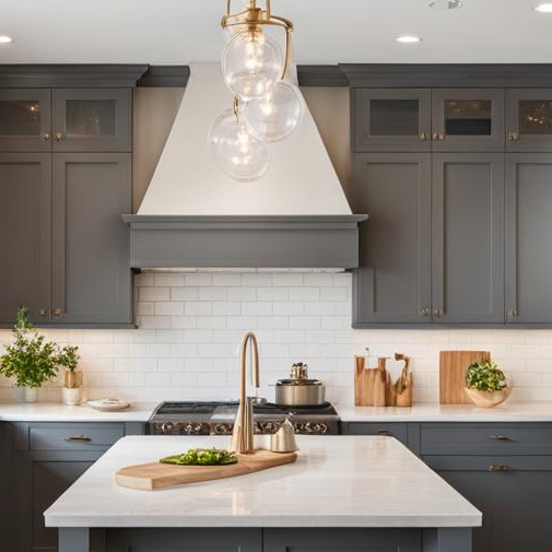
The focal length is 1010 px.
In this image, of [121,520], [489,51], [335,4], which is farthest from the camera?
[489,51]

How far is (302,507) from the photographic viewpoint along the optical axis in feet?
8.87

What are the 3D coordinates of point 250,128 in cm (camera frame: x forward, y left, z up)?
(313, 8, 45)

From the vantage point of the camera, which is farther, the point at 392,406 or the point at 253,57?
the point at 392,406

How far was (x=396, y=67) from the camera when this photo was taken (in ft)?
18.5

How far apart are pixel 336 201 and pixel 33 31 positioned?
1764 millimetres

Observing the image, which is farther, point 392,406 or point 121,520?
point 392,406

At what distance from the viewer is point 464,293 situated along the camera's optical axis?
5.65 meters

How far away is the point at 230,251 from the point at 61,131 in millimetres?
1193

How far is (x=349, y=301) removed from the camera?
19.5 ft

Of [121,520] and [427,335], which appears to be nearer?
[121,520]

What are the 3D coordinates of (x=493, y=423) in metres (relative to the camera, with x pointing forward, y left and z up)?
(5.22, -1.12, -0.76)

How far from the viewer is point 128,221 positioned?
544 centimetres

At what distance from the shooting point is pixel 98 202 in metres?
5.65

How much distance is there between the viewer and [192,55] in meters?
5.47

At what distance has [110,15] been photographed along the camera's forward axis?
4.72 metres

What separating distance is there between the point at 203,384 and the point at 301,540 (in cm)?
304

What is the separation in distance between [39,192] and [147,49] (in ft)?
3.30

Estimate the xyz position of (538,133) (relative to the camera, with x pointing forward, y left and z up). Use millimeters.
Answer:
(5708, -1437, 773)

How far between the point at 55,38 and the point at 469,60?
2187mm

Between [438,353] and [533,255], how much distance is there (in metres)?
0.78

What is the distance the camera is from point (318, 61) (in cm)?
562

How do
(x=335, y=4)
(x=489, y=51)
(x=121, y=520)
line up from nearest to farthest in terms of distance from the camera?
(x=121, y=520) → (x=335, y=4) → (x=489, y=51)
